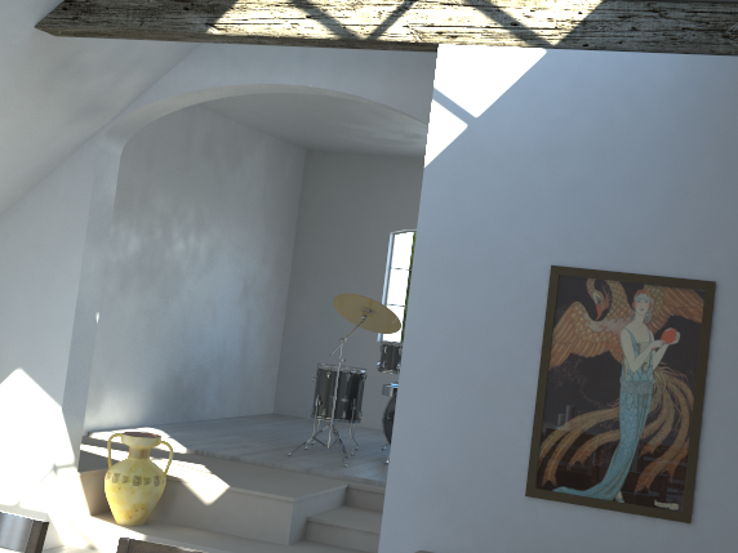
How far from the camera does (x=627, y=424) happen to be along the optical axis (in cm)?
499

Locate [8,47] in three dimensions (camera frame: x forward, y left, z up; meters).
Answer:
(6.38, 1.96, 1.26)

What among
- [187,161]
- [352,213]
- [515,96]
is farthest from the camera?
[352,213]

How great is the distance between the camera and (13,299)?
780cm

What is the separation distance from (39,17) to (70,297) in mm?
2045

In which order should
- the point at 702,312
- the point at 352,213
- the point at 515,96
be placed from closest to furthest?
the point at 702,312, the point at 515,96, the point at 352,213

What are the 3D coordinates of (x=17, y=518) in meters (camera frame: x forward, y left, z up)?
(3.79, 1.12, -0.78)

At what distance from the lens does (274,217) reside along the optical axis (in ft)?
40.3

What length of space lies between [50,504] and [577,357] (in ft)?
13.3

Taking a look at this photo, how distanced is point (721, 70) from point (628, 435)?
5.46 ft

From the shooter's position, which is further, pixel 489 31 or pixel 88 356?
pixel 88 356

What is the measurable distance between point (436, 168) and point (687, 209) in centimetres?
119

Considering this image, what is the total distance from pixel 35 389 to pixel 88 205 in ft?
4.12

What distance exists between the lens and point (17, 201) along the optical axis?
7844 mm

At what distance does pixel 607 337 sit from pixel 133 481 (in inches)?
153

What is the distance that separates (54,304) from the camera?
768cm

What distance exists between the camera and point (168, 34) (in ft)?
19.9

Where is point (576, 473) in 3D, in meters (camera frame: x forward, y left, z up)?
(5.06, -0.92, -0.88)

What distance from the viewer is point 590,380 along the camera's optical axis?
506 cm

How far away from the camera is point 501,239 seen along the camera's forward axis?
5.27 metres

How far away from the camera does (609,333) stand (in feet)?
16.6

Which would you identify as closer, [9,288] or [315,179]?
[9,288]
